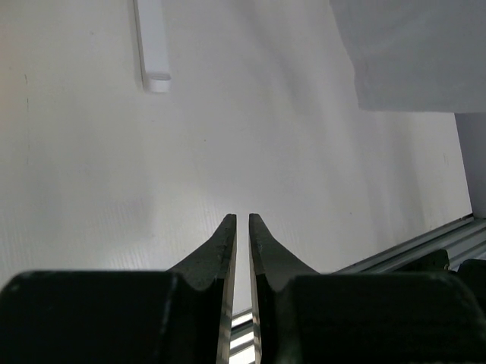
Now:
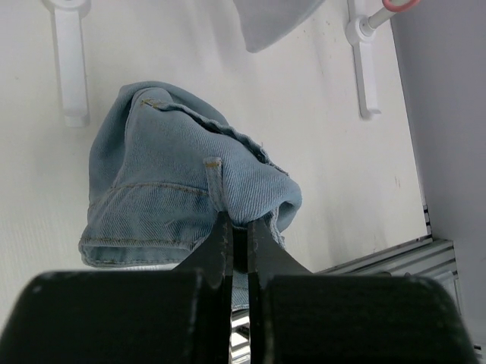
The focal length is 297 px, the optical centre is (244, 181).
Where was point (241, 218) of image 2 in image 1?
moved
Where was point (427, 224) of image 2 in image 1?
[470, 203]
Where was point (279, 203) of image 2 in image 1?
moved
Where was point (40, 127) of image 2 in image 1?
[119, 92]
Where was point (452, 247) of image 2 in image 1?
out of view
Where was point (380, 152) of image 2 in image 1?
[430, 131]
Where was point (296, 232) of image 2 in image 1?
[363, 210]
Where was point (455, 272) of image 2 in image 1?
out of view
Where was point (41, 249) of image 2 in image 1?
[125, 229]
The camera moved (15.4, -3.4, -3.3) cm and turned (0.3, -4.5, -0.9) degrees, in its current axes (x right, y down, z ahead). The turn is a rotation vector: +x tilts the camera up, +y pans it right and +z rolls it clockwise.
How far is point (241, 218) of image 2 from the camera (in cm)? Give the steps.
Match in image 1: it moved, so can't triangulate
Estimated depth ≈ 12.7 cm
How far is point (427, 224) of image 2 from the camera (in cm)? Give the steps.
Match in image 1: (470, 203)
Lens distortion: small
With the camera's turn undone = (470, 203) rotated by (-0.3, 4.5, 0.9) degrees = (509, 210)
Disparity in x = 509 − 427 = 82 px
Pixels from centre = 509 − 244 = 265 px
Depth = (focal length × move right − pixels from centre × move ahead) ÷ disparity = (297 × 15.4 − 265 × (-3.3)) ÷ 82 = (4573.8 − (-874.5)) ÷ 82 = 5448.3 ÷ 82 = 66.4 cm
